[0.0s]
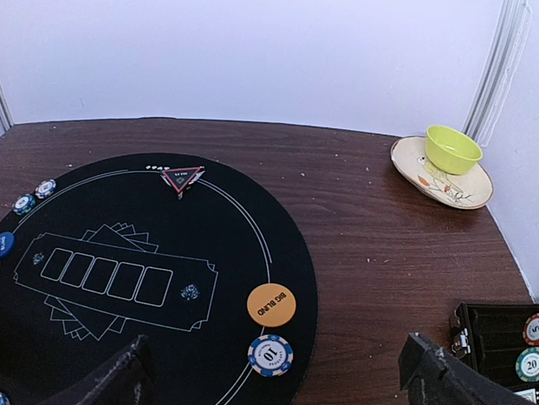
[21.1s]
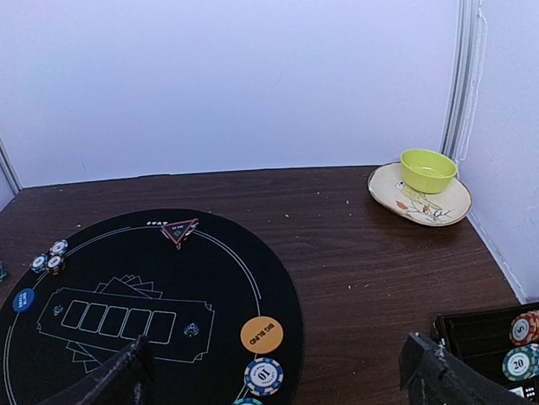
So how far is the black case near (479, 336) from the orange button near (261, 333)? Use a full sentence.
From the black case near (479, 336) to the orange button near (261, 333) it is 0.258 m.
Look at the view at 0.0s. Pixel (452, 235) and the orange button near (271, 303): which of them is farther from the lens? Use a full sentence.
Comparing the orange button near (271, 303) and pixel (452, 235), the more distant object is pixel (452, 235).
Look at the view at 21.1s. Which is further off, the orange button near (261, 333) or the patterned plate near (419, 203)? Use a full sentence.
Depth comparison of the orange button near (261, 333) and the patterned plate near (419, 203): the farther is the patterned plate.
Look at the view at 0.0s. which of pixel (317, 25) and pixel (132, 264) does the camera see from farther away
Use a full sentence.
Of pixel (317, 25) and pixel (132, 264), the camera is farther from pixel (317, 25).
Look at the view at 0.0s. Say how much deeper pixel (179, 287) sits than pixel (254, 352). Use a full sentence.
Seen from the camera, pixel (179, 287) lies further off than pixel (254, 352) by about 0.054 m.
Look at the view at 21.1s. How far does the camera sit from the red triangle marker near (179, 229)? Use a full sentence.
In camera coordinates, the red triangle marker near (179, 229) has a depth of 0.475 m.
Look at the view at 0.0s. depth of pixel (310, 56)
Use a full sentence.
Pixel (310, 56) is at a depth of 0.483 m.
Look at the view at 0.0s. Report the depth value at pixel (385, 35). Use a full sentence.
Seen from the camera, pixel (385, 35) lies at a depth of 0.441 m.
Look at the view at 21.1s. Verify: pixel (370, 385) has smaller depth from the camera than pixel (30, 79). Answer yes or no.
yes
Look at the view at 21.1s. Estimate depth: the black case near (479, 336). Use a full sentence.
The camera depth at the black case near (479, 336) is 0.254 m.
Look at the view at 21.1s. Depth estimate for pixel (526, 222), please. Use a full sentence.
As far as I can tell, pixel (526, 222) is 0.352 m from the camera.
